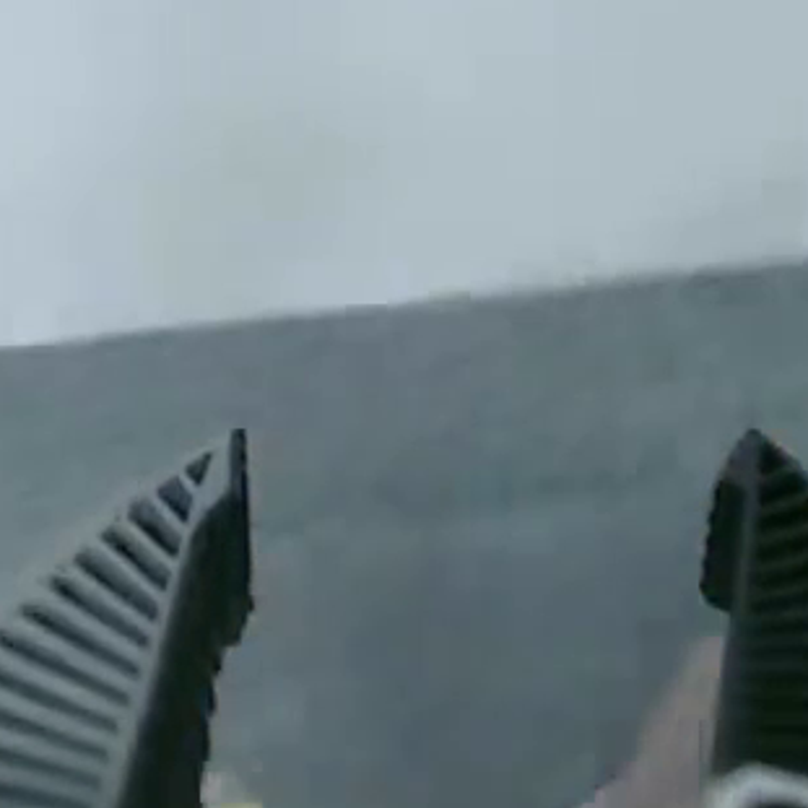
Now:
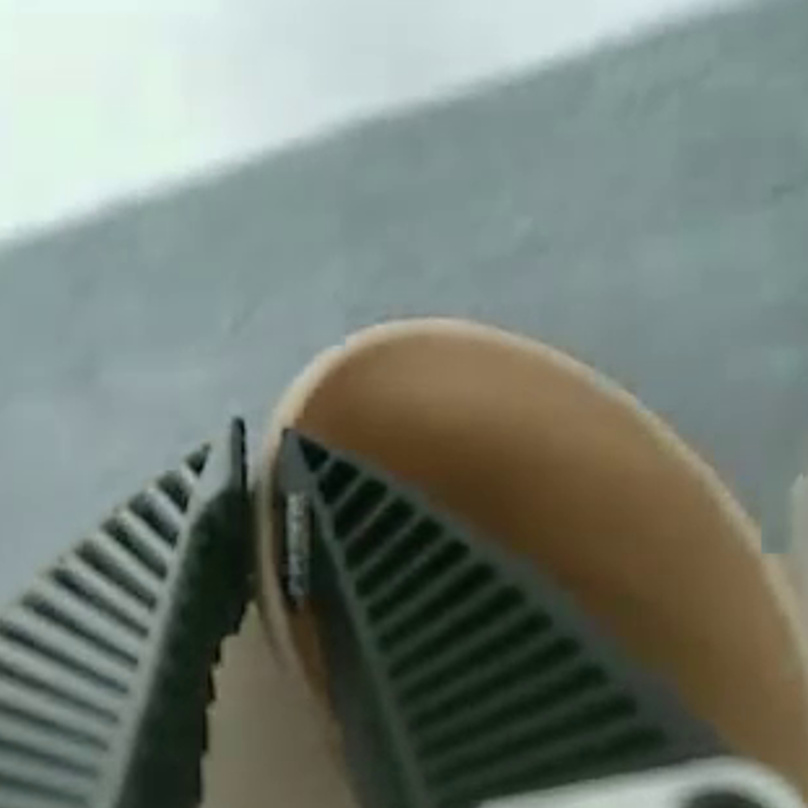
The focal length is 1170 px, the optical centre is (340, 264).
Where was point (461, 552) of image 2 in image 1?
on the gripper
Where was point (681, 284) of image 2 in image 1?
[461, 568]
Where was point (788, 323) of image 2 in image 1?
[561, 631]
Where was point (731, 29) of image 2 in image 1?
[547, 304]
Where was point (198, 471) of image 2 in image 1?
on the gripper
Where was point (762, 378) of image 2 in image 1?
[527, 690]
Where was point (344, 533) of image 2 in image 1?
on the gripper
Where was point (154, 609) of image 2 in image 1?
on the gripper
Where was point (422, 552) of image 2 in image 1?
on the gripper
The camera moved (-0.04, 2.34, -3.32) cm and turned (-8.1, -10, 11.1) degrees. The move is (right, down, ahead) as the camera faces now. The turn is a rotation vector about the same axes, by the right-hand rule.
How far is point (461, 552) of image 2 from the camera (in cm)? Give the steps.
In image 1: it moves with the camera, so can't triangulate
Estimated depth ≈ 10.9 cm
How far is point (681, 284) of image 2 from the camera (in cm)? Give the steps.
In image 1: (461, 568)
Lens distortion: small
Corrected for the turn = (461, 568) rotated by (8.1, 10, -11.1) degrees = (709, 356)
Shift in y = 356 - 284 = 72 px
Pixels from centre = 356 - 264 = 92 px
Depth = (focal length · move down - pixels from centre · move ahead) / shift = (1170 · 2.34 - 92 · (-3.32)) / 72 = (2737.8 - (-305.44)) / 72 = 3043.24 / 72 = 42.3 cm
